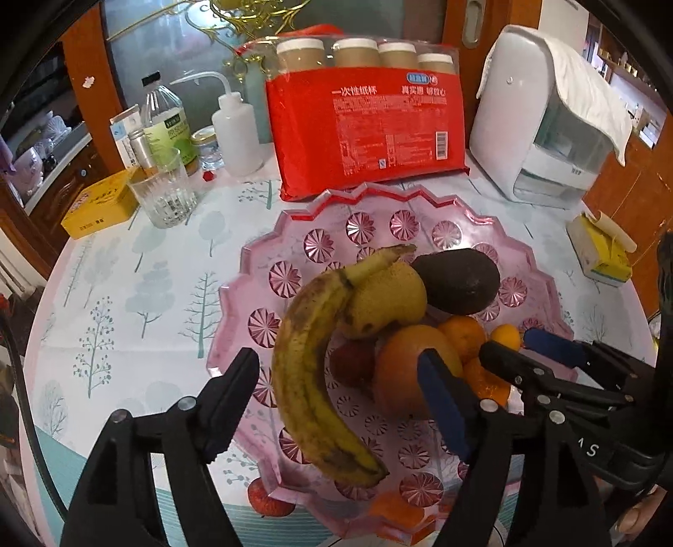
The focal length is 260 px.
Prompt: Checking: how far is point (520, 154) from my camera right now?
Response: 26.1 centimeters

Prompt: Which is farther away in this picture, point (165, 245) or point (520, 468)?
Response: point (165, 245)

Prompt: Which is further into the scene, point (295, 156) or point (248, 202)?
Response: point (248, 202)

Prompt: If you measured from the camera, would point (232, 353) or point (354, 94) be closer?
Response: point (232, 353)

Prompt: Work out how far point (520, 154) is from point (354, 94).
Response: 24.4 centimeters

